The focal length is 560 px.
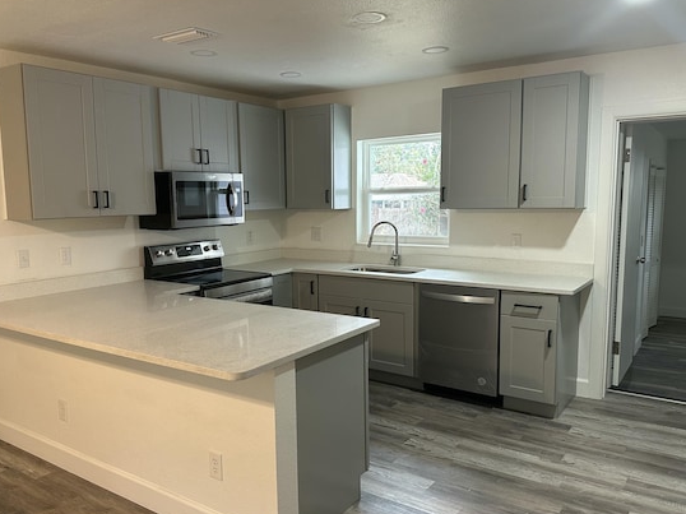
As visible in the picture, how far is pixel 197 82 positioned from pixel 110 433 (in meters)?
2.83

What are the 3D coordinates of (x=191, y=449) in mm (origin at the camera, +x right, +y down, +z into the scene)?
(-647, 823, 2370)

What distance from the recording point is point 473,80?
4258 millimetres

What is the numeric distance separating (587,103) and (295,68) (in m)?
1.99

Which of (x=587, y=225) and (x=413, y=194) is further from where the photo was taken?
(x=413, y=194)

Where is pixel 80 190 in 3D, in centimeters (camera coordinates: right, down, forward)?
(-162, -41, 342)

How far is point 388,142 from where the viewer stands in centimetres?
485

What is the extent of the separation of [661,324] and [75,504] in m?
6.10

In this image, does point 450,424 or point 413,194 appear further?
point 413,194

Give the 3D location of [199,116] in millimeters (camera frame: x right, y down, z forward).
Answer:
(-1063, -1038, 4146)

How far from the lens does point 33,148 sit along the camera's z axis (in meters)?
3.19

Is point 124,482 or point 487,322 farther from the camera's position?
point 487,322

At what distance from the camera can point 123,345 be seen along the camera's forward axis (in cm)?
222

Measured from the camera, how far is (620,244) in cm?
408

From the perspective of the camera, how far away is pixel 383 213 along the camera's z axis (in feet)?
16.3

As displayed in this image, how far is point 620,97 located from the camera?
3786 millimetres

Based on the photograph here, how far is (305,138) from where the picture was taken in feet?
16.0

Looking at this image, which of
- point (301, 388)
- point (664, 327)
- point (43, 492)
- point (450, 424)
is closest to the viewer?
point (301, 388)

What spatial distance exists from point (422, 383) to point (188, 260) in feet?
6.64

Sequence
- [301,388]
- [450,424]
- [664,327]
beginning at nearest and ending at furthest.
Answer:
[301,388] < [450,424] < [664,327]

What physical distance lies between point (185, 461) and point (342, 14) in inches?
87.8

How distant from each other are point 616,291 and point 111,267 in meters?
3.63

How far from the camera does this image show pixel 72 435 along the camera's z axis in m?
2.88
